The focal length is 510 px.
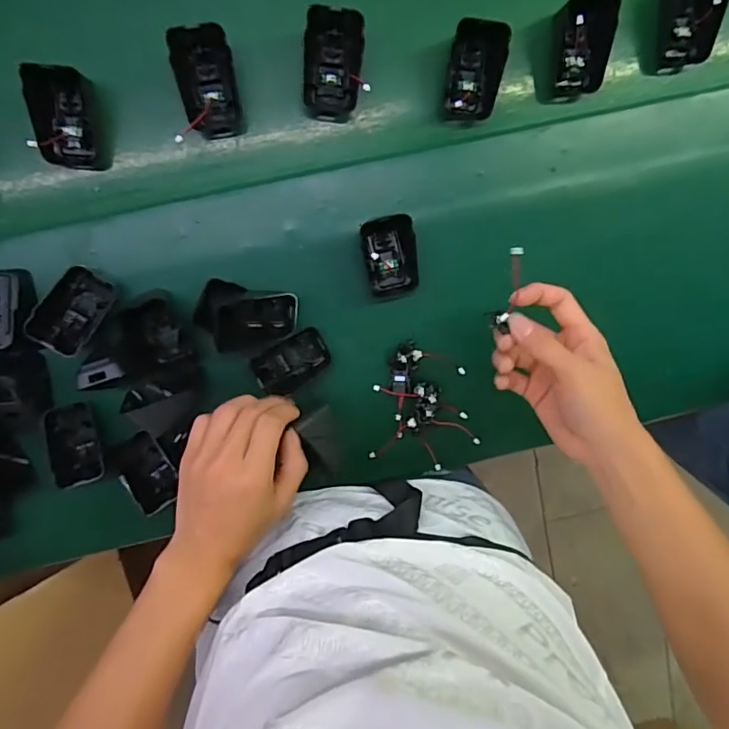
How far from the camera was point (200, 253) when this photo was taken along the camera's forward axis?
1.428 ft

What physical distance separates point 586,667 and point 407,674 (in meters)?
0.148

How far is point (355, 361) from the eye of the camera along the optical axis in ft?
1.569

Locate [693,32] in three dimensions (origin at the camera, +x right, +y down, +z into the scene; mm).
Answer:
(279, -282, 437)

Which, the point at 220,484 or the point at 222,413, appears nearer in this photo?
the point at 220,484

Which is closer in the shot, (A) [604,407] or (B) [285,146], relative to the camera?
(A) [604,407]

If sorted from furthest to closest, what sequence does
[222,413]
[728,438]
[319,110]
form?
[728,438] → [319,110] → [222,413]

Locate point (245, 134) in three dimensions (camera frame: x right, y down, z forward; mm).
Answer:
(-99, -192, 431)

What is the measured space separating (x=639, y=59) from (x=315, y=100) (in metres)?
0.294

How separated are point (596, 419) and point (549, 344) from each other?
6.2 centimetres

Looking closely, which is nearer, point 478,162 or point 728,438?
point 478,162

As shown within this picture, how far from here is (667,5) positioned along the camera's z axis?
427mm

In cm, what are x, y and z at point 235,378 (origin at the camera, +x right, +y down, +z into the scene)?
(-12.0, 1.3, 47.9)

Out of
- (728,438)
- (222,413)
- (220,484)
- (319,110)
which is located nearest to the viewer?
(220,484)

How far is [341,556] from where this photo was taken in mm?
337

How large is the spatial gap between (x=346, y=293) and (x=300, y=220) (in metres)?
0.075

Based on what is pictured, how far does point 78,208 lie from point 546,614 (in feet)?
1.538

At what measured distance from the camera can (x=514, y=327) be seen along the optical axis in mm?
387

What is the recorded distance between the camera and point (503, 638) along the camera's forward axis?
297 millimetres

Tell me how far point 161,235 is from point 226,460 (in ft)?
0.674

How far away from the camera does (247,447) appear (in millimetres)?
355

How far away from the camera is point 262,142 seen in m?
0.432

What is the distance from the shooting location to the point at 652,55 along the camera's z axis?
44.6 centimetres
